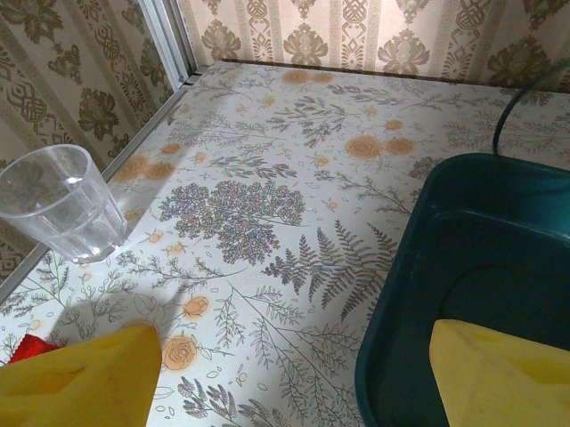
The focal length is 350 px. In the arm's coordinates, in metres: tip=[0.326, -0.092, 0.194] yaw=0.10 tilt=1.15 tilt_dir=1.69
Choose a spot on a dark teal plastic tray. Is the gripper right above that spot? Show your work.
Dark teal plastic tray: at (482, 260)
Going straight down, the gripper lands: below the image
Gap right in the image ≈ 0.153 m
Gap up in the image ≈ 0.124 m
Image right, in the arm's axes = (cos(yaw), sin(yaw)) = (cos(0.10), sin(0.10)) = (0.995, 0.100)
Image up, in the arm's axes = (-sin(yaw), cos(yaw)) = (-0.100, 0.995)
Move = gap right × image right + gap up × image up = 0.153 × (0.995, 0.100) + 0.124 × (-0.100, 0.995) = (0.140, 0.139) m
Goal = tip + move = (0.326, -0.092) + (0.140, 0.139) = (0.466, 0.047) m
Length of the move = √(0.140² + 0.139²) = 0.197 m
Lined up (within 0.02 m)? 0.197 ≥ 0.02, so no
